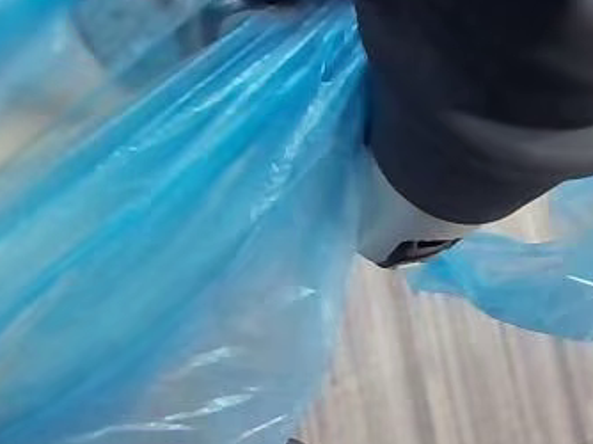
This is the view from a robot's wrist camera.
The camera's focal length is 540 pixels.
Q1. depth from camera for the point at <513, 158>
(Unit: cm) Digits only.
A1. 6.3

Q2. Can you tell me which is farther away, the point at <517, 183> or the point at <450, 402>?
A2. point at <450, 402>

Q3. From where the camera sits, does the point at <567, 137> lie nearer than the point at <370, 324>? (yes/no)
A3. Yes

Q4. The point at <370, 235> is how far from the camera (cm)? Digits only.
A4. 11.8

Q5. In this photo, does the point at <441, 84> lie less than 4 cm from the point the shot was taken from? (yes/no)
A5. No

